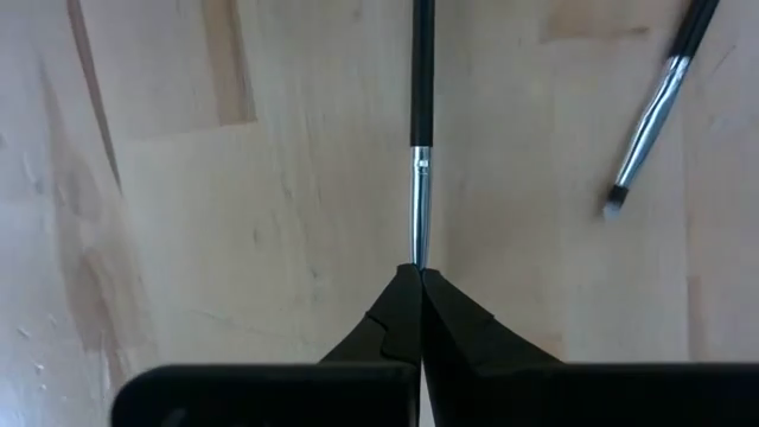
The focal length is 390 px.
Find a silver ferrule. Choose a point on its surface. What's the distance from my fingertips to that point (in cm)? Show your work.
Where the fingertips would meet: pixel (418, 284), depth: about 11.0 cm
Silver ferrule: pixel (649, 126), depth: about 11.7 cm
Ahead = object depth - fingertip depth = 11.7 - 11.0 = 0.7 cm
Right of the fingertips: about 7.2 cm
Down from the fingertips: about -4.7 cm
Straight-line distance = sqrt(ahead^2 + right^2 + down^2) = sqrt(0.7^2 + 7.2^2 + (-4.7)^2) = 8.6 cm
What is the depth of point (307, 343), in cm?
12.3
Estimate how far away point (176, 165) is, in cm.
11.4
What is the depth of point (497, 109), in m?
0.116
